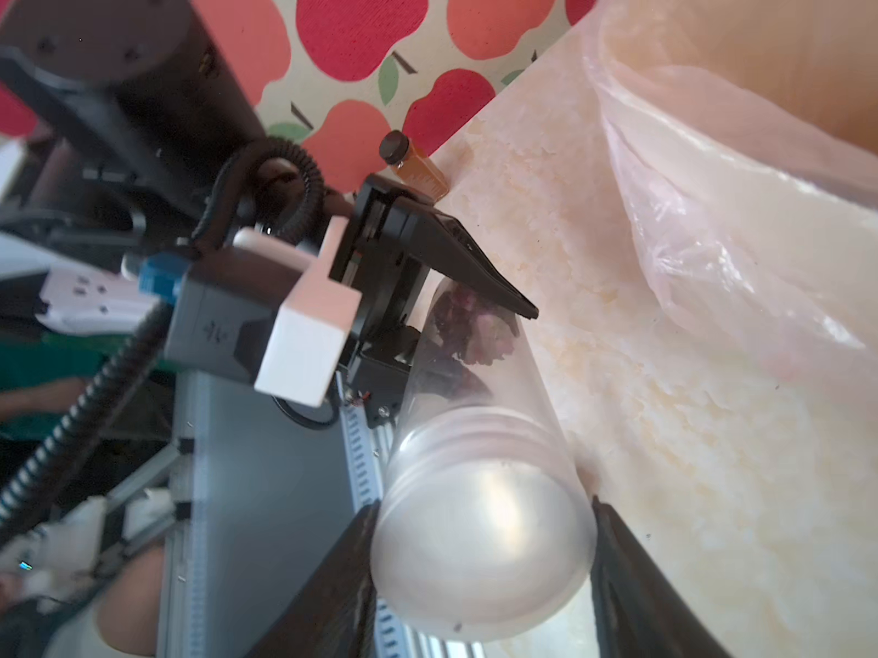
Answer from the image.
How much space is there between your fingertips and the lid at pixel (483, 535) (centimetres)? Return JSON. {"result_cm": 1.1}
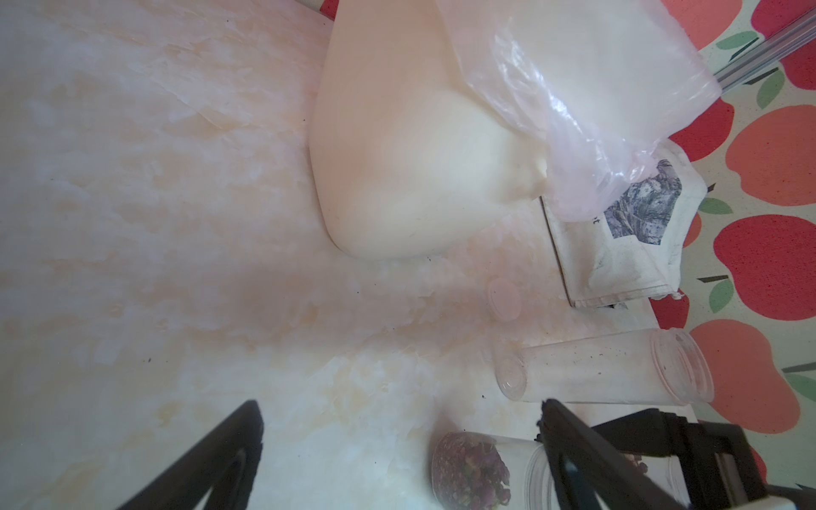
How much space is there between your fingertips and the tea at pixel (474, 468) (centimetres)? Return JSON. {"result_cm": 16.8}
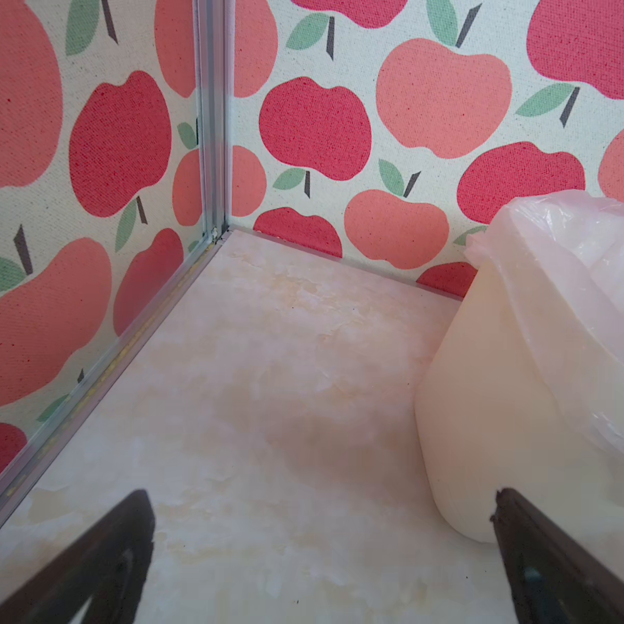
How much space is there between your fingertips and the bin at pixel (508, 405) (centimetres)? Return JSON. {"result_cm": 21.8}
